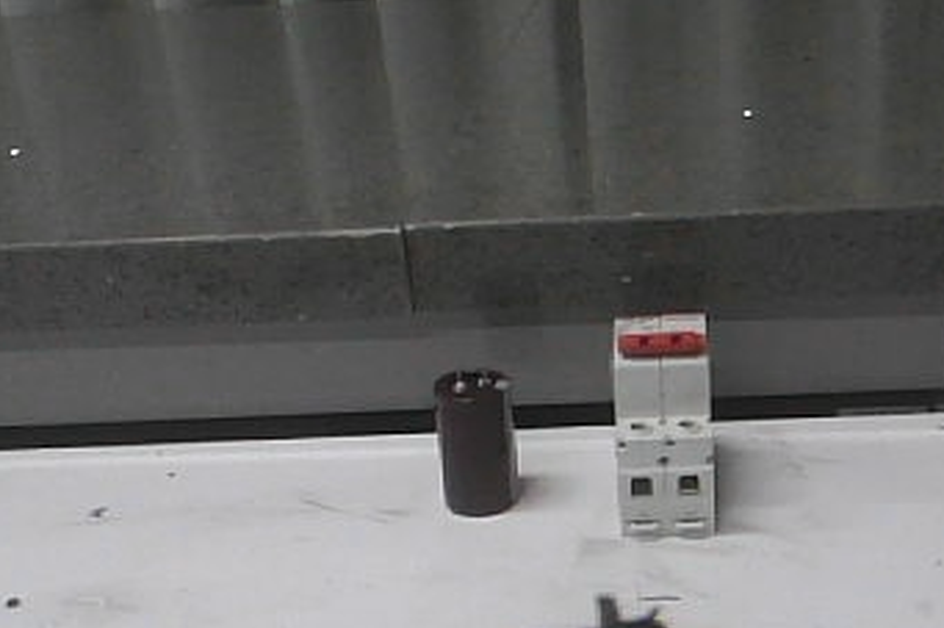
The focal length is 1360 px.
Operator: In this image, would the white boxy breaker be right or left of the cylinder?
A: right
B: left
Robot: A
Operator: Estimate the width of the cylinder: is it below 64 mm?
A: Yes
B: No
Robot: A
Operator: Does the width of the white boxy breaker exceed 80 mm?
A: No
B: Yes
Robot: A
Operator: In screen terms, is the cylinder up or down from the white boxy breaker?
A: up
B: down
Robot: B
